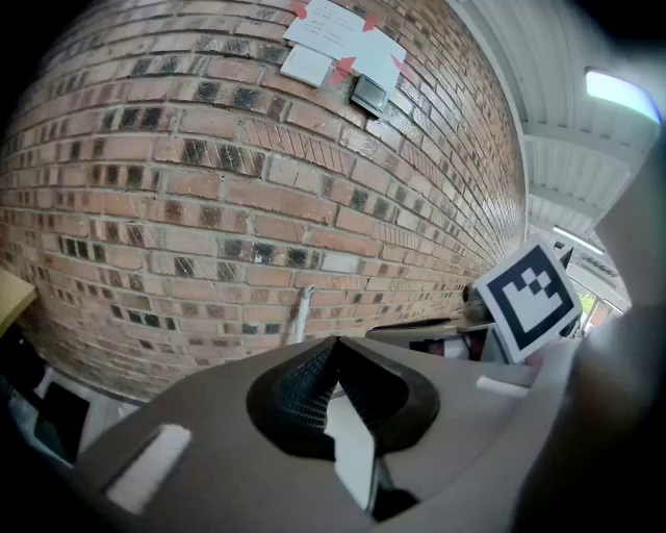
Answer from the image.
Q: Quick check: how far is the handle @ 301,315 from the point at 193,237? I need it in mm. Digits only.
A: 338
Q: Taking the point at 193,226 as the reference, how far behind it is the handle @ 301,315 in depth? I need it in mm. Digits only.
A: 190
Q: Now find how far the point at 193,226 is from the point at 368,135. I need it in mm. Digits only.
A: 442
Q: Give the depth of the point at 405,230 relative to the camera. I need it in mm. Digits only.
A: 495
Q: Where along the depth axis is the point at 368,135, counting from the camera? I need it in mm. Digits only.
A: 312
